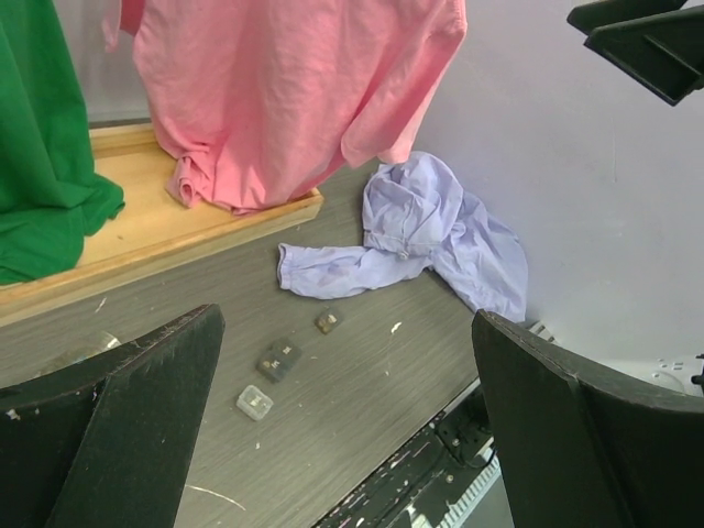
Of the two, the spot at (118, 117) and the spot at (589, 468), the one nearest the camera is the spot at (589, 468).
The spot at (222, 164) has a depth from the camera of 0.725 m.
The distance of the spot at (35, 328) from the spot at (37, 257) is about 0.088 m.
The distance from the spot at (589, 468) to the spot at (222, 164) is 0.728 m.
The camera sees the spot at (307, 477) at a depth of 0.546 m.
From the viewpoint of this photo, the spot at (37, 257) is 0.526 m away.
